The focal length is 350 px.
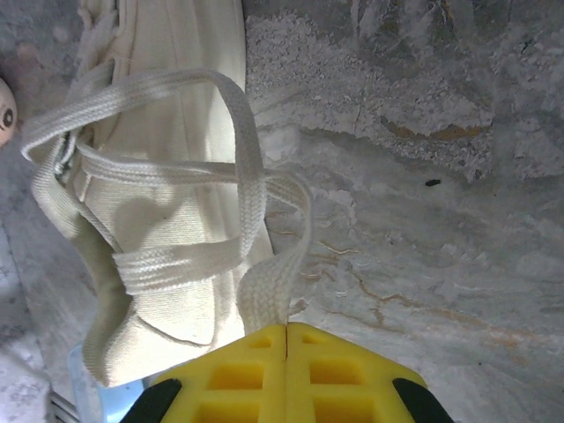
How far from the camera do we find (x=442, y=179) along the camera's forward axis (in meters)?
0.131

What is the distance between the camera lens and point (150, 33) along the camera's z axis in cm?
15.1

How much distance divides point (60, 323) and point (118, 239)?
0.472 m

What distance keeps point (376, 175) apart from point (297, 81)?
5.9cm

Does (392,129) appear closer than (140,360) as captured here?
Yes

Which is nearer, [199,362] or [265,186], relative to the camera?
[199,362]

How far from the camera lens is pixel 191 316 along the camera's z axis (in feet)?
0.548

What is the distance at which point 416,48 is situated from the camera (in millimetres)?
127

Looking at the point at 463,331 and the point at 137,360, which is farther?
the point at 137,360

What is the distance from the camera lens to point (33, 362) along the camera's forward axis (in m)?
0.650

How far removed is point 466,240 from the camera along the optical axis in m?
0.130

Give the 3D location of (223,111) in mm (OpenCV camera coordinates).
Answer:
(-30, -50, 171)

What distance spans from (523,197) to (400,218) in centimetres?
4.4

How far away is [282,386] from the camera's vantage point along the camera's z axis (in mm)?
62

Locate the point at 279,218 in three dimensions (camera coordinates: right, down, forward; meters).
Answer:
(-0.002, 0.003, 0.188)

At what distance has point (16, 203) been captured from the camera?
530mm

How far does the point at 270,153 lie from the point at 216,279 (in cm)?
7.0
